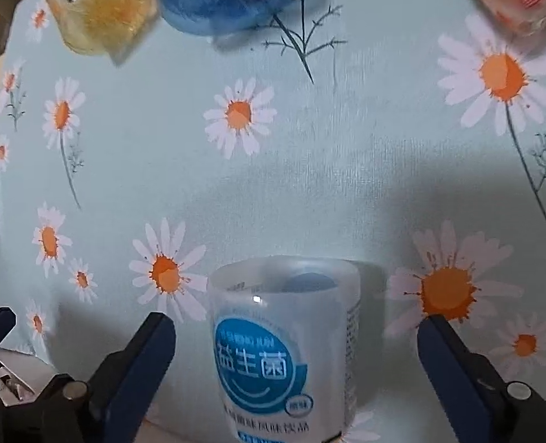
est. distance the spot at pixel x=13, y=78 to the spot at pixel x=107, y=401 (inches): 14.0
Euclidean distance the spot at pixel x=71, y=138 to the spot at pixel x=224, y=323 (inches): 7.8
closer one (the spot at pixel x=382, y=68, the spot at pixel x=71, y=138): spot at pixel x=382, y=68
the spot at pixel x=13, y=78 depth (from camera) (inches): 10.2
